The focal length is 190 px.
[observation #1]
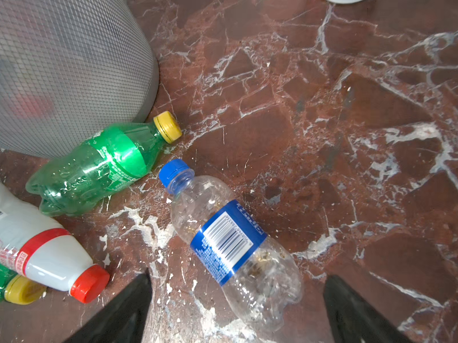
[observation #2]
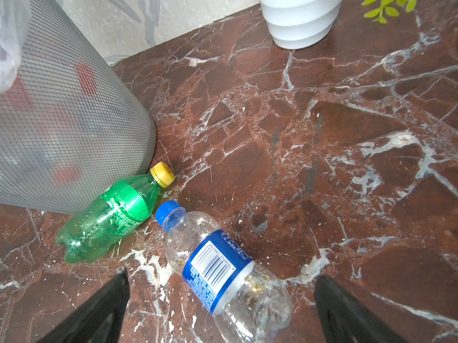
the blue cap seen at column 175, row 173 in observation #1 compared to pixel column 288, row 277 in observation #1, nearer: pixel column 288, row 277 in observation #1
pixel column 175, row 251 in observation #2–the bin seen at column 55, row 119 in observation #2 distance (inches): 7
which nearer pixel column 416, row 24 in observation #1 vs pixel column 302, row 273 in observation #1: pixel column 302, row 273 in observation #1
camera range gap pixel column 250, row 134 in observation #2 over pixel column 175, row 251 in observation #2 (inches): 4
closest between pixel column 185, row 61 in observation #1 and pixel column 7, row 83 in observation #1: pixel column 7, row 83 in observation #1
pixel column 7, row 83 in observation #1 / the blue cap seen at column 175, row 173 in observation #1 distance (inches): 6
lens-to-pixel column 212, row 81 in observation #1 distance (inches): 10
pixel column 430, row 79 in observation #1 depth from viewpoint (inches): 8
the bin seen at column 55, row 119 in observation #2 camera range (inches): 7
